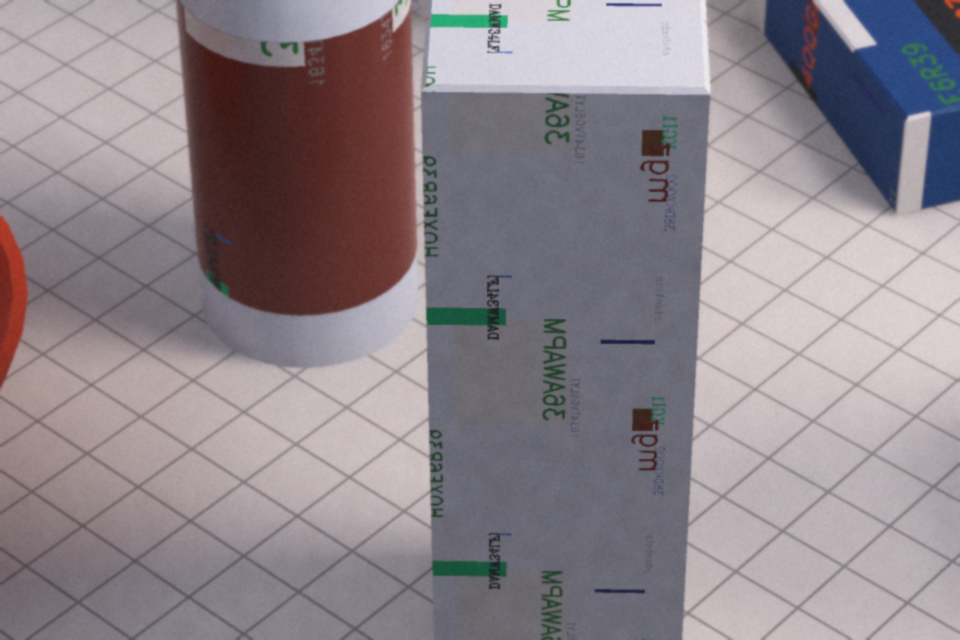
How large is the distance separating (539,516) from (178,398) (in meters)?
0.18

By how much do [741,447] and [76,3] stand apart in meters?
0.23

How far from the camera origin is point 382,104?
62.8cm

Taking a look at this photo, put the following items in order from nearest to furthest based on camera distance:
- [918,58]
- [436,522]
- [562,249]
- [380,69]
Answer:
[562,249] < [436,522] < [380,69] < [918,58]

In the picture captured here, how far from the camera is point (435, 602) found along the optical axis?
1.663 ft

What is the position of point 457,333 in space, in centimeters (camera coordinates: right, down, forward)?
(-0.3, 0.2, 46.9)

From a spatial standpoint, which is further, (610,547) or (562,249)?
(610,547)

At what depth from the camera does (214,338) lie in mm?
672

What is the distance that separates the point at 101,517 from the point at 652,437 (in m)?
0.18

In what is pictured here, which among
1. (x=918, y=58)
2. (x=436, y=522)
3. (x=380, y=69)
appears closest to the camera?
(x=436, y=522)

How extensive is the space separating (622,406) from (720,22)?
0.994 feet

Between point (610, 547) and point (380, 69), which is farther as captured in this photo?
point (380, 69)

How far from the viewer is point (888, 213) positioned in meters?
0.70

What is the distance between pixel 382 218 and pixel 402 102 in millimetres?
27

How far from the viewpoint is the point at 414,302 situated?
676 millimetres

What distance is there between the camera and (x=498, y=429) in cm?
48.2

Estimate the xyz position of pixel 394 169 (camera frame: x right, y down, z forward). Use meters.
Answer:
(-0.018, -0.032, 0.642)

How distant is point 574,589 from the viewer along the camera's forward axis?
504 mm

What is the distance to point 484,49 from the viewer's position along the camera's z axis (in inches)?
17.57

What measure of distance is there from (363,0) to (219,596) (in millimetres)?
123

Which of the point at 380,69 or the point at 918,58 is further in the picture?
the point at 918,58

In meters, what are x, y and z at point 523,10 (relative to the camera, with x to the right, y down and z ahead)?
(0.007, -0.046, 0.454)

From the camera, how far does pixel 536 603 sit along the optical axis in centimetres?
50.6
